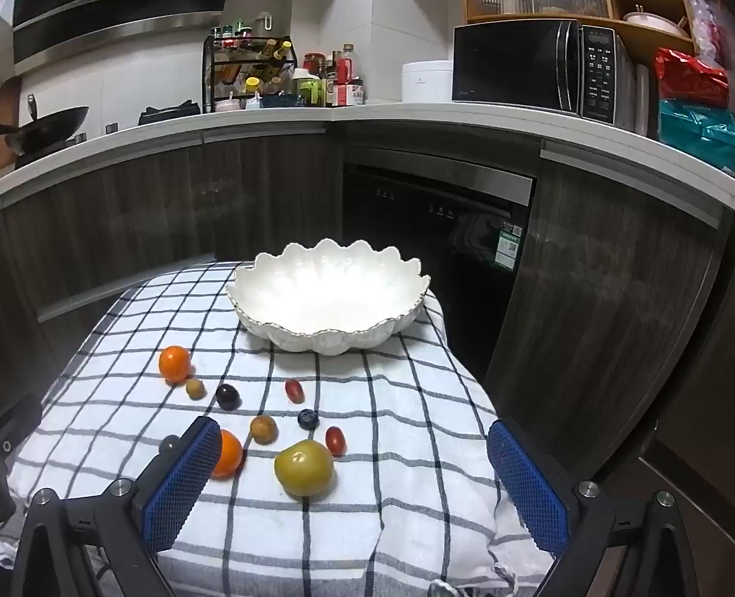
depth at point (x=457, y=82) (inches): 27.7
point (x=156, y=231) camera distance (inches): 27.8
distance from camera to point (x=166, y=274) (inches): 23.4
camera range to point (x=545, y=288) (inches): 19.9
